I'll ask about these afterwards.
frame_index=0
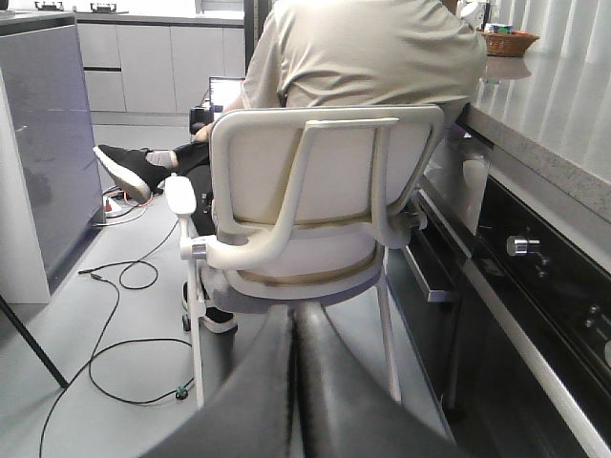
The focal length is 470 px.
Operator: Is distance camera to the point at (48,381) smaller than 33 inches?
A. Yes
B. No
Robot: B. No
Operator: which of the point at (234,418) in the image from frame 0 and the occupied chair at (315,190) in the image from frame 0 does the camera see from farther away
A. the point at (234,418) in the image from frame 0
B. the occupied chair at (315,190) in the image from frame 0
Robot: B. the occupied chair at (315,190) in the image from frame 0
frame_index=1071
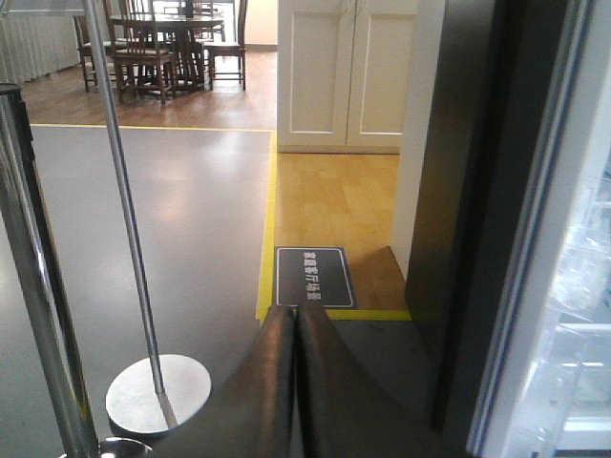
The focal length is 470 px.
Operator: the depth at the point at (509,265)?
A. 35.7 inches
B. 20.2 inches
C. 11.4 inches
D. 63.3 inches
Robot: B. 20.2 inches
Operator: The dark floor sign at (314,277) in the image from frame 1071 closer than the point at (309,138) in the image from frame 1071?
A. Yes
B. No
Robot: A. Yes
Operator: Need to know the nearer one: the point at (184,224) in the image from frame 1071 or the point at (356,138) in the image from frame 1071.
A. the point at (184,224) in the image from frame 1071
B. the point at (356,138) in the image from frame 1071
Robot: A. the point at (184,224) in the image from frame 1071
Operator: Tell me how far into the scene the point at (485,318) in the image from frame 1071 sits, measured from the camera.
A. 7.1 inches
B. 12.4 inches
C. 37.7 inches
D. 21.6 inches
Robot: D. 21.6 inches
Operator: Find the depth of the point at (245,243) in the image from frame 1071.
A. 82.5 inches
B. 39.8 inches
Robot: A. 82.5 inches
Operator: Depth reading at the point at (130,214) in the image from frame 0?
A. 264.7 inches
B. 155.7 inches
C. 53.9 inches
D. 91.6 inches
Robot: D. 91.6 inches
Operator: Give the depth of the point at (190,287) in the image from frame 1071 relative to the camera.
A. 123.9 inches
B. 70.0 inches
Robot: B. 70.0 inches
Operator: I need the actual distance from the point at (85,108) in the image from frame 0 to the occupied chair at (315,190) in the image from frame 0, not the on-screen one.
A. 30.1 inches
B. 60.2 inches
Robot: B. 60.2 inches
